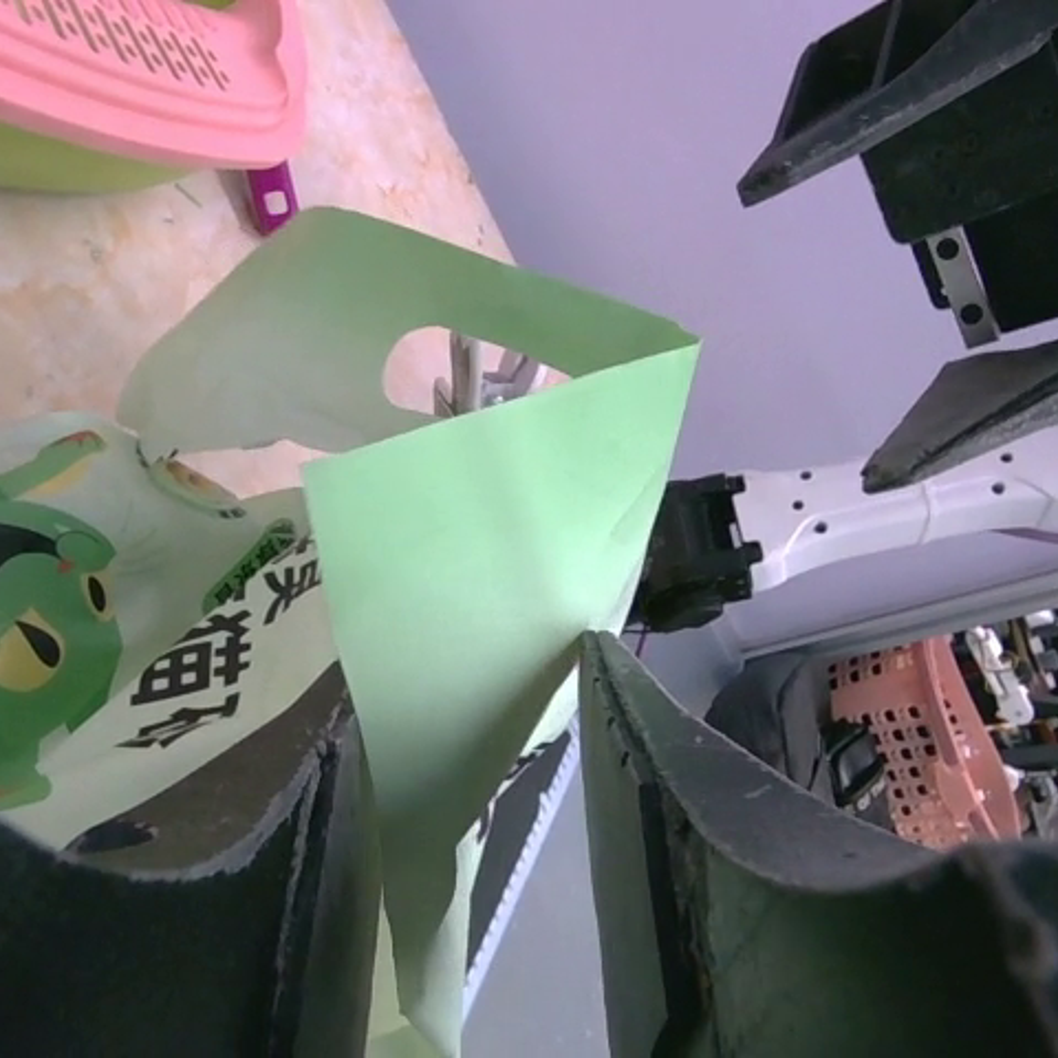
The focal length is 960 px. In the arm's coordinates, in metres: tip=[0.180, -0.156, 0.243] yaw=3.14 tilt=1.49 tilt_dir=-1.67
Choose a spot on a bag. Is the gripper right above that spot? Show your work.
Bag: at (78, 618)
Spot straight below the gripper: (487, 652)
Gap right in the image ≈ -0.009 m
Gap up in the image ≈ 0.042 m
Image right, in the arm's axes = (cos(yaw), sin(yaw)) = (cos(3.14), sin(3.14)) = (-1.000, 0.002)
Image up, in the arm's axes = (-sin(yaw), cos(yaw)) = (-0.002, -1.000)
Move = gap right × image right + gap up × image up = -0.009 × (-1.000, 0.002) + 0.042 × (-0.002, -1.000) = (0.009, -0.042) m
Target = tip + move = (0.180, -0.156) + (0.009, -0.042) = (0.189, -0.198) m
Distance to move = √(0.009² + (-0.042)²) = 0.043 m
Lined up (within 0.02 m)? 0.043 ≥ 0.02, so no
